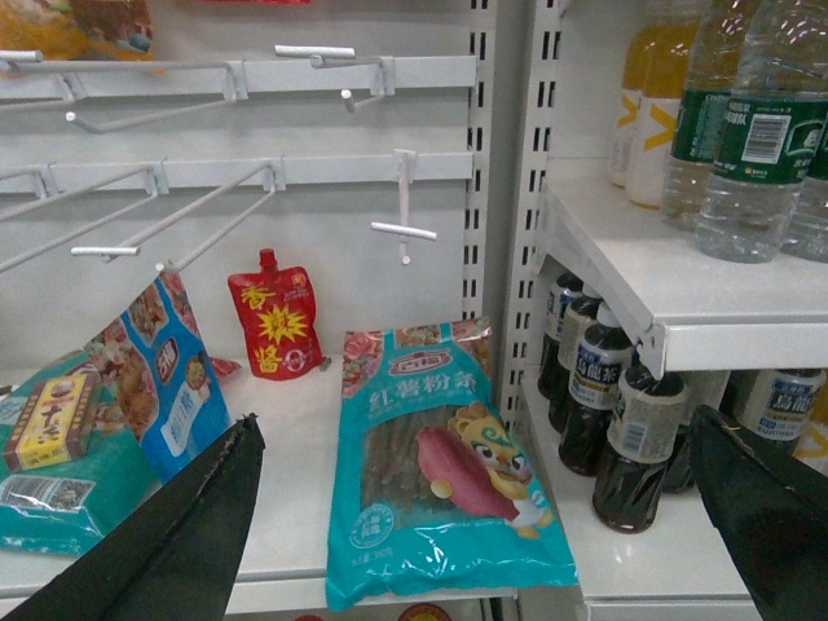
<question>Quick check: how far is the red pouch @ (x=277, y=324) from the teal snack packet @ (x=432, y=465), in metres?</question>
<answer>About 0.288 metres.</answer>
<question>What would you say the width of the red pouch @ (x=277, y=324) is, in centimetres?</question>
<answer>9.5 centimetres, roughly.</answer>
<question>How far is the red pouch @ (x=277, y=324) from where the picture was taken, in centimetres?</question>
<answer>Looks like 65.4 centimetres.</answer>
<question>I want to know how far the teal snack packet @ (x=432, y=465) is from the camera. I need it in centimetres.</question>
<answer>Approximately 48.4 centimetres.</answer>
